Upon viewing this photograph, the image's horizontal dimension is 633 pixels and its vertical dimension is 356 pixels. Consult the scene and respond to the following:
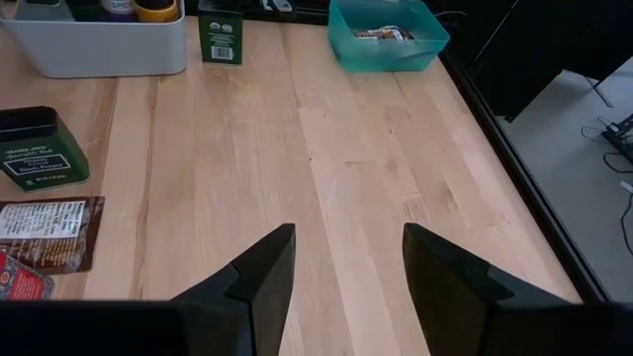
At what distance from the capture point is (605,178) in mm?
1837

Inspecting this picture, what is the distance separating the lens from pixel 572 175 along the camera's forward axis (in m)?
1.790

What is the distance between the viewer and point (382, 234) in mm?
375

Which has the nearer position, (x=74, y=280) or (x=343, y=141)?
(x=74, y=280)

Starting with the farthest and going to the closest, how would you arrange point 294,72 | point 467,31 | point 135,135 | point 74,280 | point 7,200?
point 467,31
point 294,72
point 135,135
point 7,200
point 74,280

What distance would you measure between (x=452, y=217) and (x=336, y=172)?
15.9 centimetres

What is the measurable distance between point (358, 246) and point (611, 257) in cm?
180.9

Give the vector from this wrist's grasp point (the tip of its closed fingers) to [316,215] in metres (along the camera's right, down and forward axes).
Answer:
(-0.013, 0.023, 0.263)

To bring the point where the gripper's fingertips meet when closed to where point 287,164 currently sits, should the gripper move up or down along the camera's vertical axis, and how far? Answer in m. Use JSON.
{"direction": "up", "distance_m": 0.037}

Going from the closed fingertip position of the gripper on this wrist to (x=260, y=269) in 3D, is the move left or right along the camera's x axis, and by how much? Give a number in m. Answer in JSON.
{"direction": "left", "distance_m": 0.024}

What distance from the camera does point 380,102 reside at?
1.652 feet

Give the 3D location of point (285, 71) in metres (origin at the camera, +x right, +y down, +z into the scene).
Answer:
(-0.053, -0.168, 0.498)

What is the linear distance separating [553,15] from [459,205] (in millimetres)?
1394

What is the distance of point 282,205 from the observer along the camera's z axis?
0.370m

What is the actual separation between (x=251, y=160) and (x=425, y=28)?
15.94 inches

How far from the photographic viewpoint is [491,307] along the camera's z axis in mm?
59

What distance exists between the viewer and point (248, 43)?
0.517m

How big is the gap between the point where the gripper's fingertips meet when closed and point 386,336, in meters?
0.253

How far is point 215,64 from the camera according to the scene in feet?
1.553

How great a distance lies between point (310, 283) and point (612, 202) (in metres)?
2.142

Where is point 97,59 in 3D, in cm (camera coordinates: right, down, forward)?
(-27.4, -14.8, 39.1)

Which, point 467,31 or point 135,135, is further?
point 467,31

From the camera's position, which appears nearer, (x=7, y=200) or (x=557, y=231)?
(x=7, y=200)

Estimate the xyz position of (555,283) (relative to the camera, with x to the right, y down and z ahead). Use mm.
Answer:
(289, 127, 387)

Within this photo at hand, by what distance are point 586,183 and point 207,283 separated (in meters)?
2.292

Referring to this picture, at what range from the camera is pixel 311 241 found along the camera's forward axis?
352mm

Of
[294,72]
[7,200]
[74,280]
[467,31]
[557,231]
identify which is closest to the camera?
[74,280]
